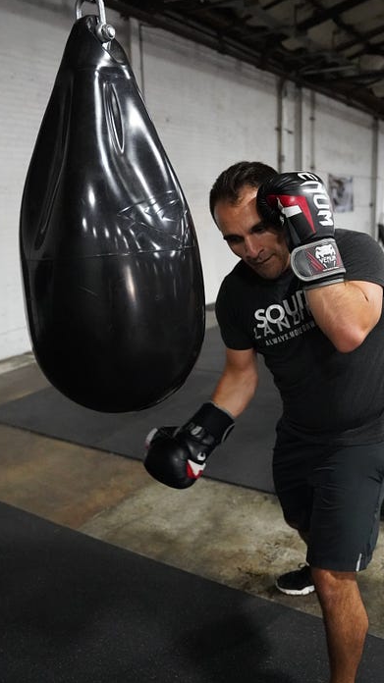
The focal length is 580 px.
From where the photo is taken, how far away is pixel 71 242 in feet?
3.42

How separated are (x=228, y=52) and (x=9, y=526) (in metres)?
6.50

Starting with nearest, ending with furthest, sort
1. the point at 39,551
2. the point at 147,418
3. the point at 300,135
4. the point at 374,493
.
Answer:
the point at 374,493, the point at 39,551, the point at 147,418, the point at 300,135

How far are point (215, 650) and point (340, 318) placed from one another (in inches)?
43.9

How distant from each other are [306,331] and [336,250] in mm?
298

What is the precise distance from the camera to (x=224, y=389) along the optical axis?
166cm

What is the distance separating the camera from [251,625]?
1782 millimetres

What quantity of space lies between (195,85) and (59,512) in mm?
5896

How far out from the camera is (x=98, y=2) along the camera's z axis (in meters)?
1.07

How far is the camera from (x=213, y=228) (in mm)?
7537

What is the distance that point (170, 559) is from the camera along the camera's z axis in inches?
84.7

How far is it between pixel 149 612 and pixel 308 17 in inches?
274

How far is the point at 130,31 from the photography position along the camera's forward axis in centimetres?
593

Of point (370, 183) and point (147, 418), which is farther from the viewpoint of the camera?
point (370, 183)

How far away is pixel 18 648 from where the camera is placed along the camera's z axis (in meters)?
1.73

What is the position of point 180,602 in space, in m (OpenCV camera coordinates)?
(-0.04, 0.87, 1.90)

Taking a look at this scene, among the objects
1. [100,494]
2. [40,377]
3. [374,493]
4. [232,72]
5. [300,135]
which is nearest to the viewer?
[374,493]

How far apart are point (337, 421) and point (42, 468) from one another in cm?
200

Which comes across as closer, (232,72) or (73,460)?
(73,460)

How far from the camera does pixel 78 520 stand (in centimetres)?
246

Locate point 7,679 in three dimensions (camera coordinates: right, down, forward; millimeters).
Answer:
(-522, 956, 1601)

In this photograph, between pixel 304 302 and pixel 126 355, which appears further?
pixel 304 302

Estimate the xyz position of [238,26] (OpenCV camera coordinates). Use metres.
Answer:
(0.54, -3.71, 6.94)
